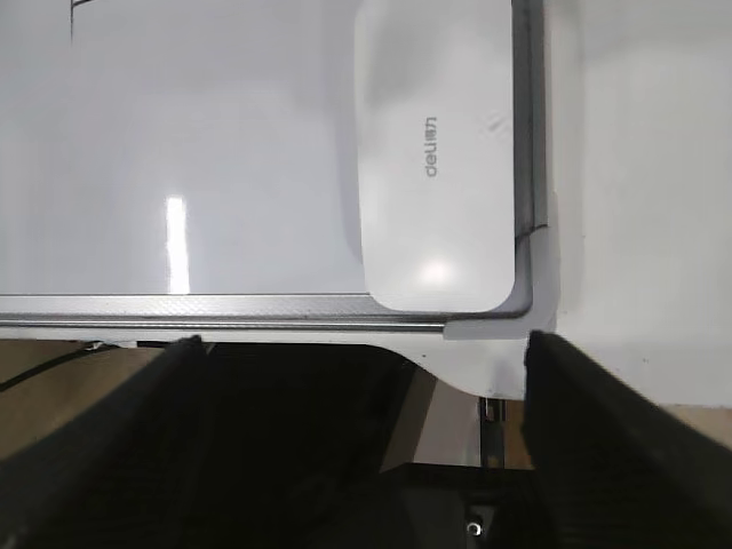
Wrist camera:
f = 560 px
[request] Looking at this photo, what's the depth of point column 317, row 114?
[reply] Estimated at 10.3 inches.
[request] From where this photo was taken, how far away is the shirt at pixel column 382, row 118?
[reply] No shirt in view, so I can't say.
